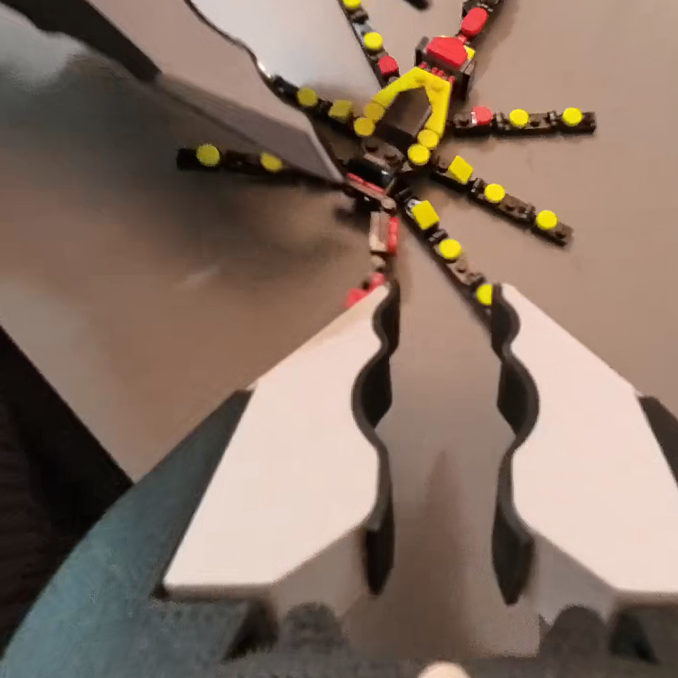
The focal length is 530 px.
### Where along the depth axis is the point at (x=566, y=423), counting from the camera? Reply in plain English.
It's roughly 3.2 inches from the lens.

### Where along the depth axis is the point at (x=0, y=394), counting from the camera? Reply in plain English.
It's roughly 8.4 inches from the lens.

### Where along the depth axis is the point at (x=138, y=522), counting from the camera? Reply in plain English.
It's roughly 3.1 inches from the lens.

